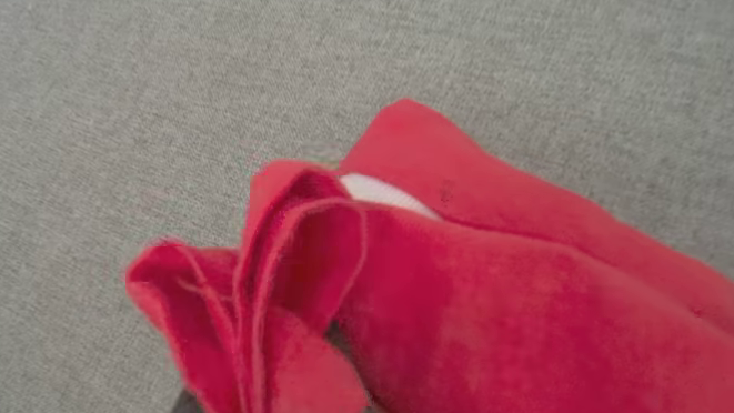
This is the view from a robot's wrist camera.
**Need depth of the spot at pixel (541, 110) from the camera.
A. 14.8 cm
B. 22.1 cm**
A.

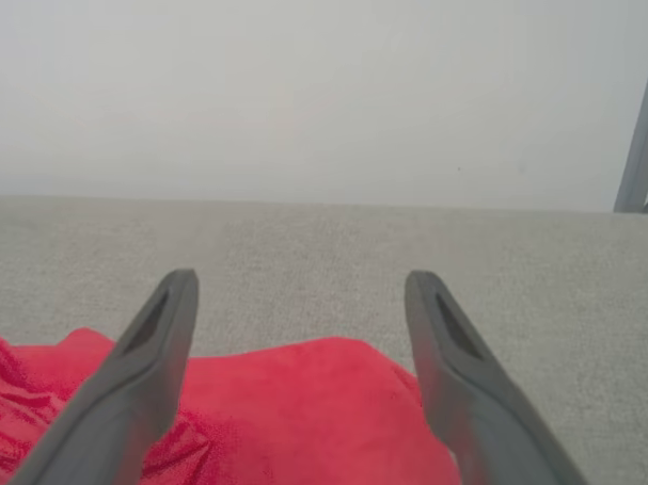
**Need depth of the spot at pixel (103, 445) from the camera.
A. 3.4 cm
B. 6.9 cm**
B.

